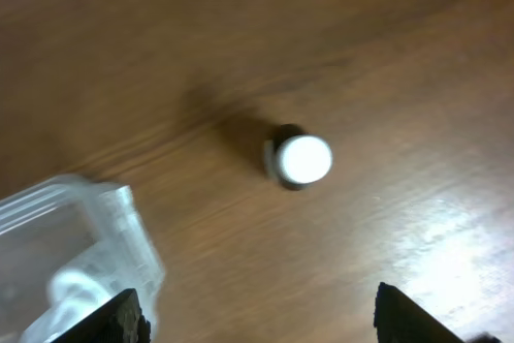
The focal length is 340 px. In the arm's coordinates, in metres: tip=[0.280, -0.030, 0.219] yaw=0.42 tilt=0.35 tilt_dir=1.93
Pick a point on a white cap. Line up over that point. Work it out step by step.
White cap: at (303, 160)
Where the gripper would land: (240, 202)
Gap right in the picture ≈ 0.039 m
Gap up in the picture ≈ 0.042 m
Picture right, in the arm's axes = (cos(yaw), sin(yaw)) = (cos(0.42), sin(0.42)) = (0.913, 0.408)
Picture up, in the arm's axes = (-sin(yaw), cos(yaw)) = (-0.408, 0.913)
Move = gap right * picture right + gap up * picture up = 0.039 * (0.913, 0.408) + 0.042 * (-0.408, 0.913) = (0.018, 0.054) m
Goal = tip + move = (0.280, -0.030) + (0.018, 0.054) = (0.298, 0.024) m
Length of the move = sqrt(0.018^2 + 0.054^2) = 0.057 m
Already lined up (within 0.02 m)? 0.057 >= 0.02, so no
